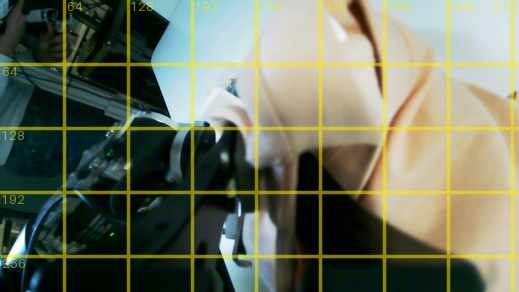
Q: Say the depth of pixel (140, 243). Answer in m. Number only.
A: 0.053
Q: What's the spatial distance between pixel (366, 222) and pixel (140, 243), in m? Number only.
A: 0.058
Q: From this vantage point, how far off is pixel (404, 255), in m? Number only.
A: 0.049
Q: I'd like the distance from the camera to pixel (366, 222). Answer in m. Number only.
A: 0.060
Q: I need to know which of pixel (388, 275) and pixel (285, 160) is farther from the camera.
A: pixel (285, 160)
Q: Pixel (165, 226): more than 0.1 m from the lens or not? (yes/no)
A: No
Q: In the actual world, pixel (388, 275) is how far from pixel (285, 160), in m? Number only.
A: 0.053
